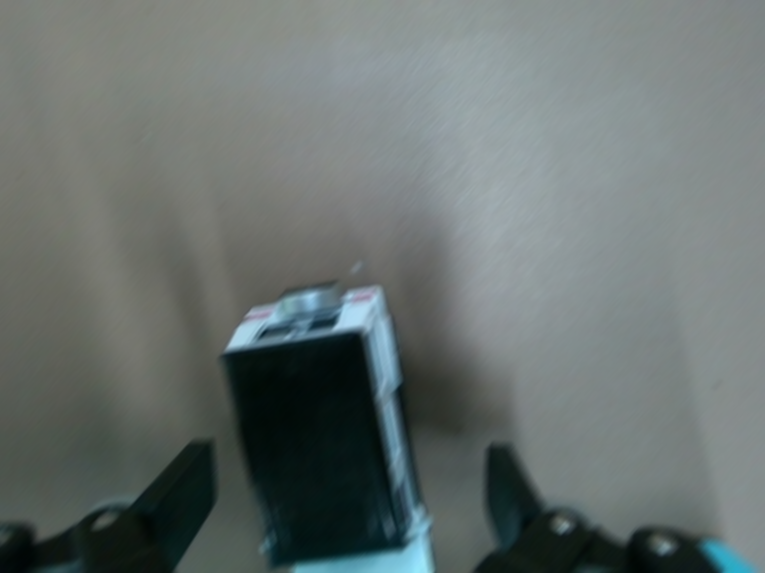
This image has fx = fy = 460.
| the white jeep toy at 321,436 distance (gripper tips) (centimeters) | 4.1 |
